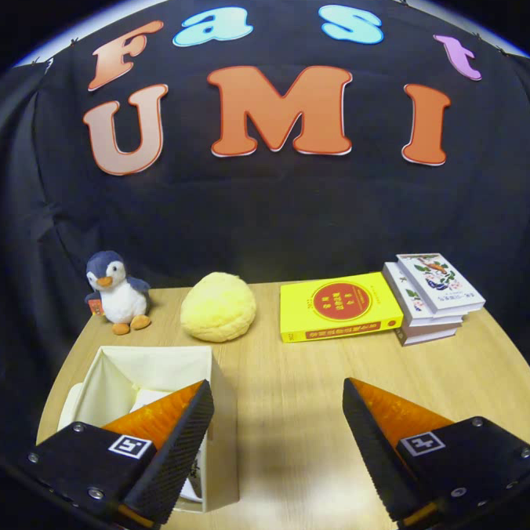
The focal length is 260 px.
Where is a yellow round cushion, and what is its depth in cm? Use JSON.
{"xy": [218, 306], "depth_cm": 48.7}
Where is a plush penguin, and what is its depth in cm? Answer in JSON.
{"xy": [117, 294], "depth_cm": 53.4}
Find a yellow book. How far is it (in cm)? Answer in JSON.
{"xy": [337, 306], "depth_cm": 53.7}
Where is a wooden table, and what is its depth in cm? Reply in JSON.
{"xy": [300, 396], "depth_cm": 41.2}
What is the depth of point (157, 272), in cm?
82.1
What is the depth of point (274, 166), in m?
0.59
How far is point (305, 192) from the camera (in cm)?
63.7
